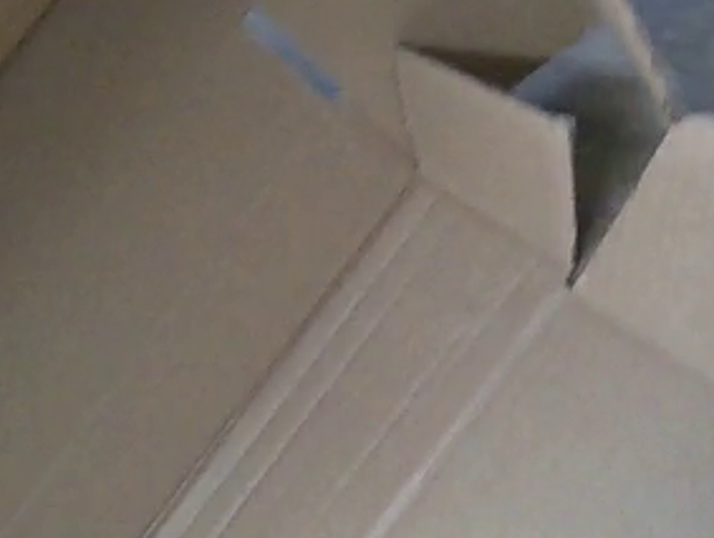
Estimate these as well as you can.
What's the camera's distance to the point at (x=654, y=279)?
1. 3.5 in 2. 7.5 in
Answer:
2.
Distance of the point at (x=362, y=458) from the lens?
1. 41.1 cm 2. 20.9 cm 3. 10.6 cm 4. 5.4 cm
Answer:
2.
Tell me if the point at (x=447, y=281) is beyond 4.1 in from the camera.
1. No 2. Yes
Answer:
2.
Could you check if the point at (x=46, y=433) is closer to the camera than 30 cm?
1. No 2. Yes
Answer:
2.
